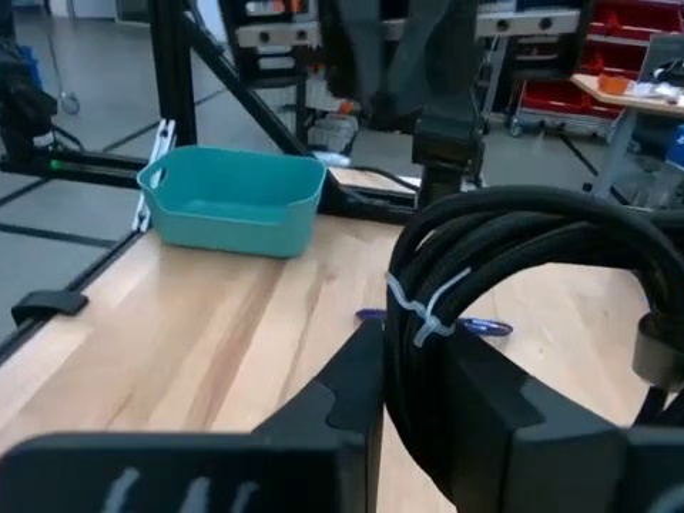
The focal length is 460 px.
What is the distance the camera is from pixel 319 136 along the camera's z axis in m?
2.643

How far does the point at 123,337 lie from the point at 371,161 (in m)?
2.649

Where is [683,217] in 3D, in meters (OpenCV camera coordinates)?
(0.063, -0.007, 0.083)

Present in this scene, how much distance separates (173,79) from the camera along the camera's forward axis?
568mm

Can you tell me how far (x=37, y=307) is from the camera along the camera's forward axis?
41.6 centimetres

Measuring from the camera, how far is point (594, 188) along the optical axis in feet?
8.547

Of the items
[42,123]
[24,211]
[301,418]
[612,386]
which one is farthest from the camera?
[24,211]

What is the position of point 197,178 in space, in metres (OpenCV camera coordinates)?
(-0.186, -0.100, 0.599)

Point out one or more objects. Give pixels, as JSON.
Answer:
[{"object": "white tie", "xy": [418, 308]}]

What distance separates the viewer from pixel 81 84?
3.679 m

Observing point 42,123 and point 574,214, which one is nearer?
point 574,214

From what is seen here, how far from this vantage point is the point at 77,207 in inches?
87.99

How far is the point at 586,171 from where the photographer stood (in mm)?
3115

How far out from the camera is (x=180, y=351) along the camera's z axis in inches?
15.30

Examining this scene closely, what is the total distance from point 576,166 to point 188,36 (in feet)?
10.614

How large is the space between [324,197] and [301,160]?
0.065 metres

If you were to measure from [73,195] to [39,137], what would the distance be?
1922 mm

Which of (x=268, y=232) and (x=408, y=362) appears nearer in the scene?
(x=408, y=362)
